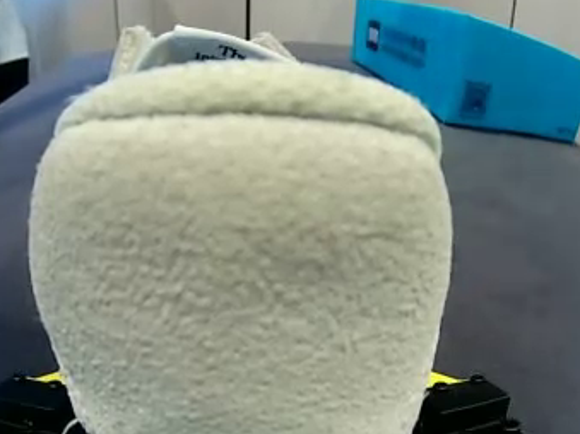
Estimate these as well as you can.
At what distance from the camera does the spot at (296,187) appear?
=> The spot at (296,187) lies at roughly 45mm from the camera.
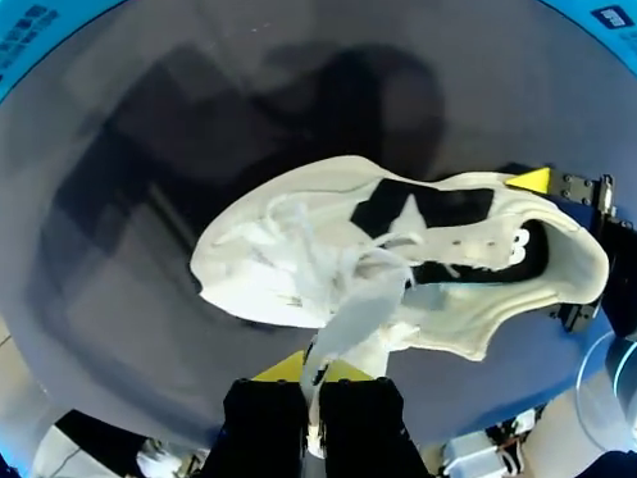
At what distance from the camera does the spot at (230,54) appear?
=> The spot at (230,54) lies at roughly 169mm from the camera.
